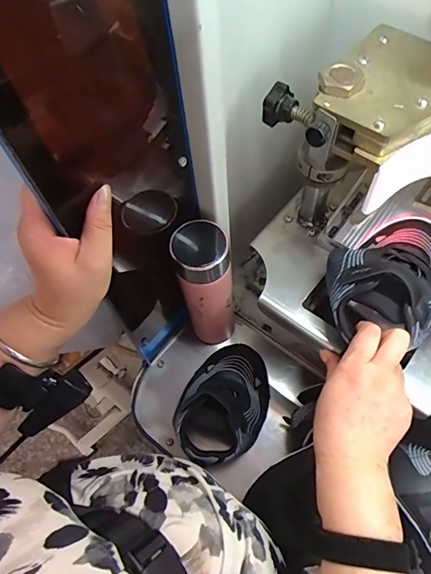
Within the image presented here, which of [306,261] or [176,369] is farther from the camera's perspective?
[176,369]

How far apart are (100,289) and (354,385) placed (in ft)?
0.77

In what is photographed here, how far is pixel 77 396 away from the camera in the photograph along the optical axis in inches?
15.57

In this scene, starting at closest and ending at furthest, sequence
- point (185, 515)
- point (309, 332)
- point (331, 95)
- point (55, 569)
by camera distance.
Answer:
point (55, 569), point (185, 515), point (331, 95), point (309, 332)

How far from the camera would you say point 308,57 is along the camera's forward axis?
0.48 metres

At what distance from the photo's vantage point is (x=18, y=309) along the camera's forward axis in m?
0.37

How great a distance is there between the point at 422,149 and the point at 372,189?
0.181 feet

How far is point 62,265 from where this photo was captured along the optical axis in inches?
12.74

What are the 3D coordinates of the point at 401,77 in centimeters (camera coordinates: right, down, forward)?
(16.2, -18.1, 35.9)

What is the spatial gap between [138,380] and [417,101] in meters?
0.48

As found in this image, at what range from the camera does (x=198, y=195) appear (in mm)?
445

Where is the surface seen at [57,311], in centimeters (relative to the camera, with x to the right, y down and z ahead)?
(-12.9, 2.1, 34.5)

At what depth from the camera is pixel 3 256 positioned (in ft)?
1.27

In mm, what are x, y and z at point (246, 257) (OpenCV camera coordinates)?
(53, -48, 686)

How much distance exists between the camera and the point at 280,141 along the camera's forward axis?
53.2 cm

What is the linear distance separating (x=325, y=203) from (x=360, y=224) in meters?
0.06

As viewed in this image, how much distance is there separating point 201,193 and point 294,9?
7.97 inches

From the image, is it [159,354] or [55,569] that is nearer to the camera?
[55,569]

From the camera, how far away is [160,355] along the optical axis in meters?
0.62

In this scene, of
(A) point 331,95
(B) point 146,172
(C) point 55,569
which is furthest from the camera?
(B) point 146,172

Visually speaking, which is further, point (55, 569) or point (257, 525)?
point (257, 525)

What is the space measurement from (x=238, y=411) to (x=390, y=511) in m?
0.24

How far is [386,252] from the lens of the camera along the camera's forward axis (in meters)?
0.40
